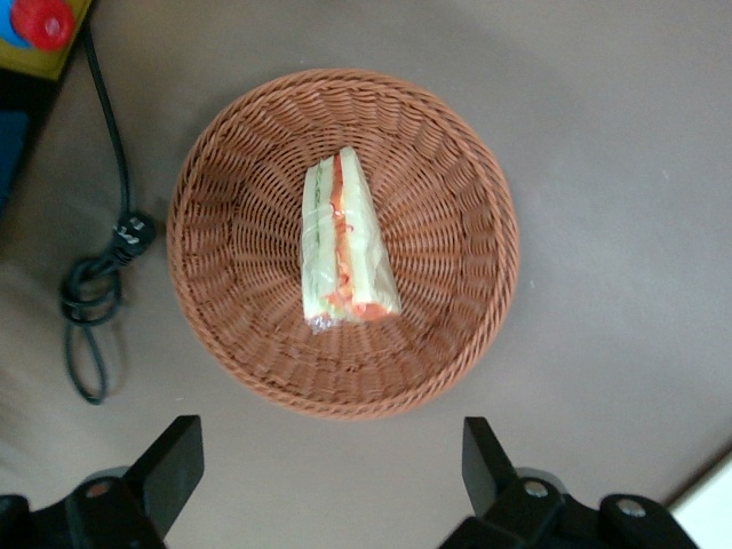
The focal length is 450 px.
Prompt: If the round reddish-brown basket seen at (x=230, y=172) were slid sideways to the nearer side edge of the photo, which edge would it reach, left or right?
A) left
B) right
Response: A

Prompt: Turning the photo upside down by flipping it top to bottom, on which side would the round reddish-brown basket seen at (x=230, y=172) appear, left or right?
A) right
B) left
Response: B

